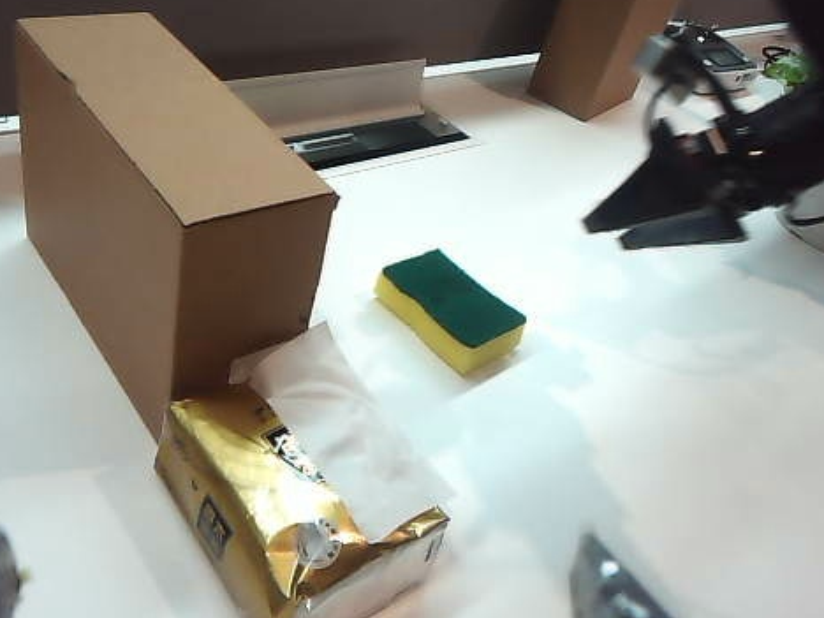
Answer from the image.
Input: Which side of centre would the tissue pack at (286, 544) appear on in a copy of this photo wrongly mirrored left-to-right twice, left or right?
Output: left
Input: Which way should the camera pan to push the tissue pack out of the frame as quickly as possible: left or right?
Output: right
